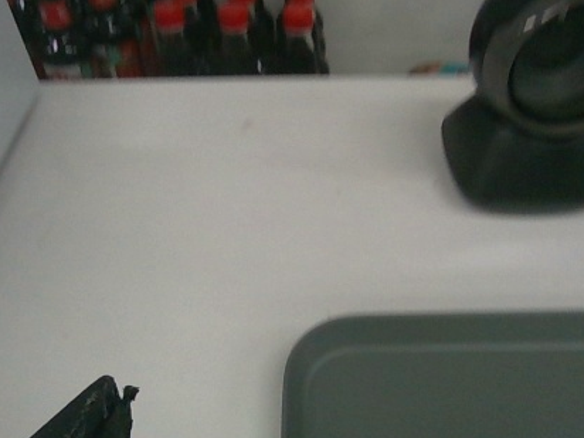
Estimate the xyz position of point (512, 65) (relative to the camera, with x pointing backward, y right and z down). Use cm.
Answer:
(-30.1, 11.5, -8.0)

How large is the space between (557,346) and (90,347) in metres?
0.23

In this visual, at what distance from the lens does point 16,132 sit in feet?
1.43

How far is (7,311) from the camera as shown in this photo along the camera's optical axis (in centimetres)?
31.0

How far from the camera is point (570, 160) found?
0.33 metres

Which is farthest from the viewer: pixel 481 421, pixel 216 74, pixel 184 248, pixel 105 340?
pixel 216 74

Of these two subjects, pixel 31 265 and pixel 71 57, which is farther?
pixel 71 57

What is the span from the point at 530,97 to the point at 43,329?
0.965ft

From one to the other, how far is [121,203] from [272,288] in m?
0.13

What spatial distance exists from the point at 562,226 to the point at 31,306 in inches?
12.21

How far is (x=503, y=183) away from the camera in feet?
1.12

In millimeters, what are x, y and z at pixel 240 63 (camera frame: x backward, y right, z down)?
(-662, -59, -176)

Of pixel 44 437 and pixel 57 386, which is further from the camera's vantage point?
pixel 57 386

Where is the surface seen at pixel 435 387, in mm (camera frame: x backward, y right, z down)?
(-261, 67, 79)

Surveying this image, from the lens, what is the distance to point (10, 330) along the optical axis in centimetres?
30.0

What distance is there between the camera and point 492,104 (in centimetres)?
32.5

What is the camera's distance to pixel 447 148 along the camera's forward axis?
1.213 feet

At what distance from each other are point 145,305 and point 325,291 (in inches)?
3.86

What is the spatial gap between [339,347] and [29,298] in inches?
6.89

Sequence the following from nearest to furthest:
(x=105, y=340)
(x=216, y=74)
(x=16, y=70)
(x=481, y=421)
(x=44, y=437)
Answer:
1. (x=44, y=437)
2. (x=481, y=421)
3. (x=105, y=340)
4. (x=16, y=70)
5. (x=216, y=74)

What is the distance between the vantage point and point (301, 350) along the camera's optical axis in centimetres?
26.0

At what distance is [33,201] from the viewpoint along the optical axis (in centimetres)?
37.6
